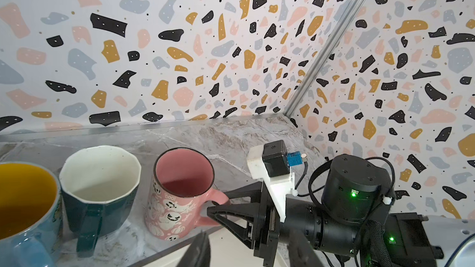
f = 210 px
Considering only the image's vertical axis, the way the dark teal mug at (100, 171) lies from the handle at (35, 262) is up.
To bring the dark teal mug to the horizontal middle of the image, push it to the right.
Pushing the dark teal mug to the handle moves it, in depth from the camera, closer
